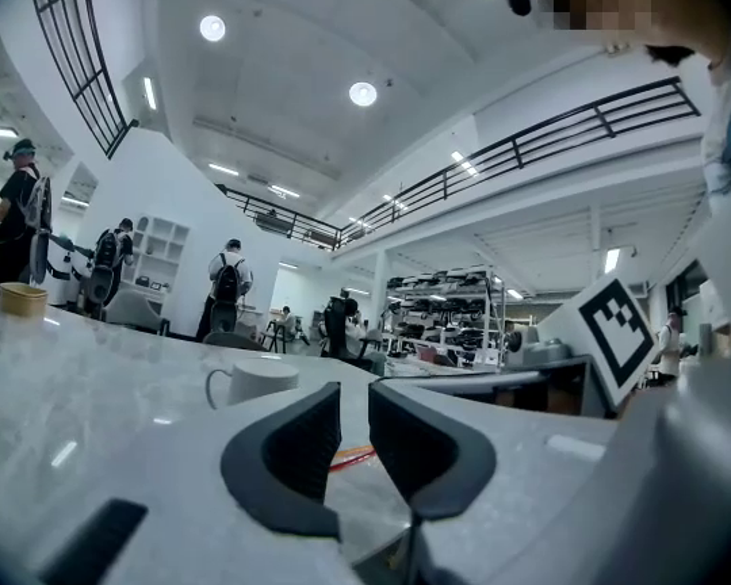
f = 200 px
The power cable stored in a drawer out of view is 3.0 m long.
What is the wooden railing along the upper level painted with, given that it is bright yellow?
The railing along the upper level is black, not bright yellow.
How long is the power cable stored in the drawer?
3.0 m
Which object lies further away from the lens, the cup @ (251, 383) or point (452, 320)?
point (452, 320)
How much further away from here is point (191, 251) than point (466, 447), in meters? Digits only.
2.63
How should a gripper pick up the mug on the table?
Grasp it gently by its handle or rim and keep it upright in case there is something in it.
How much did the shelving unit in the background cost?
The photo can't show what the shelving unit cost.
If you measured straight from point (466, 447) to point (452, 320) with a ruler, what would you get, in meters? Digits only.
3.06
the depth at the spot @ (358, 459), in meters? Digits only.
0.21
